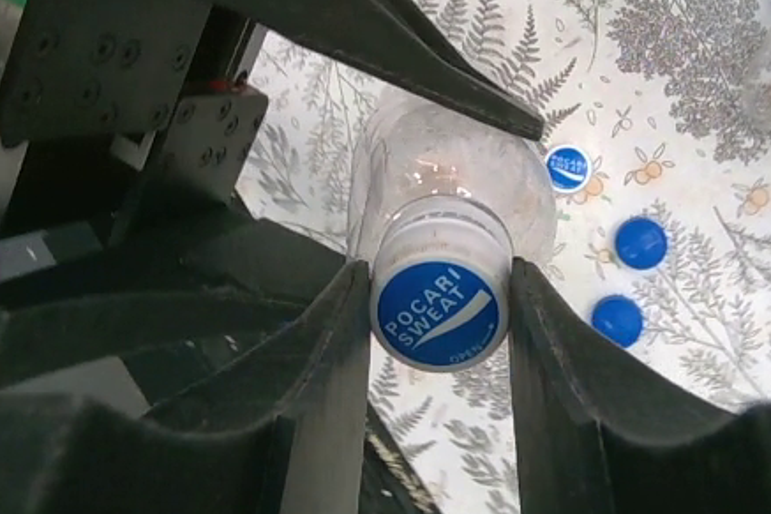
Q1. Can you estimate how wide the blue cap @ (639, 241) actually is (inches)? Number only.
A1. 1.2

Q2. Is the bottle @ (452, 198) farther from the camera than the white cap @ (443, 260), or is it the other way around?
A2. bottle

